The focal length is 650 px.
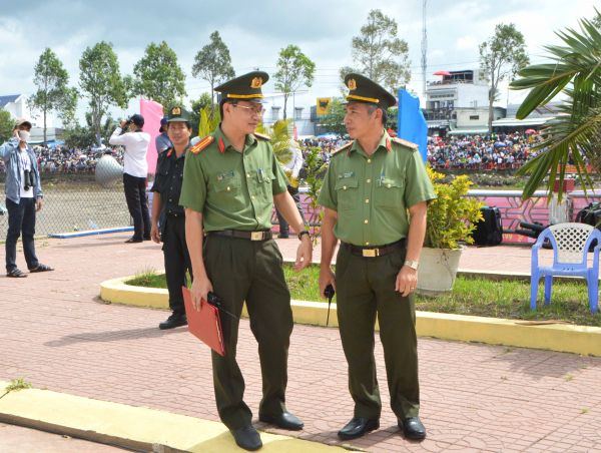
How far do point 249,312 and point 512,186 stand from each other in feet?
111

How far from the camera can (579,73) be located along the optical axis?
592cm

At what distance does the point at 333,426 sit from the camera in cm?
377

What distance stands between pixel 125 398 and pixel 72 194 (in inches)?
1316

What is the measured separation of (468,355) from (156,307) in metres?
3.51

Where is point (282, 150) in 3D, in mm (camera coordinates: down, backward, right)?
(-1229, -10586, -285)

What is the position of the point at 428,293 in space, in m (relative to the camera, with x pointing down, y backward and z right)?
(0.70, -6.80, 1.33)

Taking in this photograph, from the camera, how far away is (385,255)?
351cm

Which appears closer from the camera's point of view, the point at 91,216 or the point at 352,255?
the point at 352,255

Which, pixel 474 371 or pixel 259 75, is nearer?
pixel 259 75

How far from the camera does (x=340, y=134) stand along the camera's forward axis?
2739 inches

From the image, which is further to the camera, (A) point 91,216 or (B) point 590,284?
(A) point 91,216

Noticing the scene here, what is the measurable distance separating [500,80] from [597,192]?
4494 cm

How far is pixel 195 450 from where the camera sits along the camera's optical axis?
3.52 m

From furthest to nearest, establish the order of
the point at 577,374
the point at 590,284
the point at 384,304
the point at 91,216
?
the point at 91,216, the point at 590,284, the point at 577,374, the point at 384,304

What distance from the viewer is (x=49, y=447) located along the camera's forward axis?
372cm

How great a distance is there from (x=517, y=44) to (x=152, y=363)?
54.1m

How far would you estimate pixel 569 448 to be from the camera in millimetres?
3377

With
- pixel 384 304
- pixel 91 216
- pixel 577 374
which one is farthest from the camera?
pixel 91 216

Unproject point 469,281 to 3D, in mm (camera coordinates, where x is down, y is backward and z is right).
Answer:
(627, -7477, 1938)

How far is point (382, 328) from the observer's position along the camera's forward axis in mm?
3590

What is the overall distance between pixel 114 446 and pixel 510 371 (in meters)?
2.78

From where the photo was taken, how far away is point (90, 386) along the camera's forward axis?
4.56m
